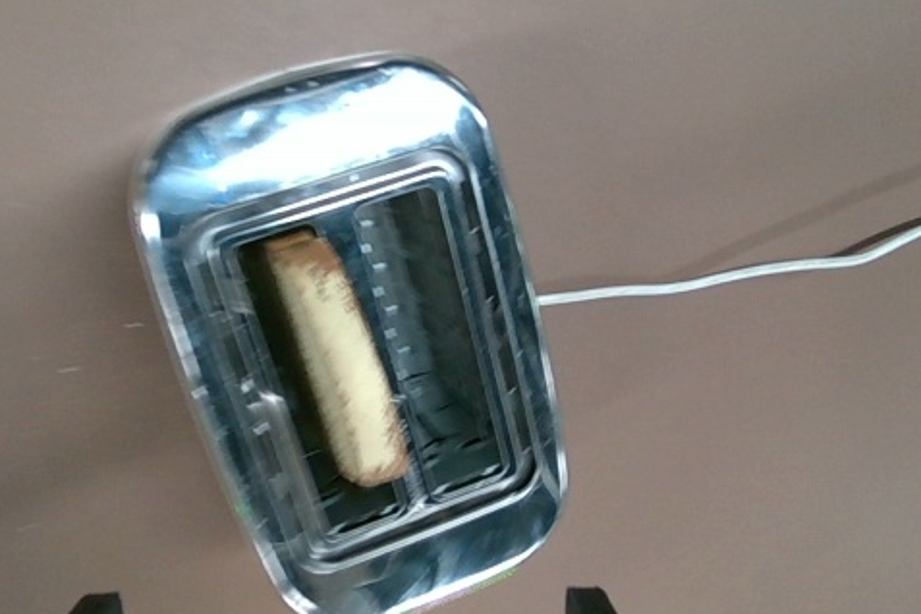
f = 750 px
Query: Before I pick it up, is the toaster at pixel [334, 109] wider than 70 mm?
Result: yes
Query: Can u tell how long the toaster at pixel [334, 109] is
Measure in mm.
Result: roughly 249 mm
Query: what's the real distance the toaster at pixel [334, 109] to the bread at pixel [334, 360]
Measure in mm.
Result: roughly 100 mm
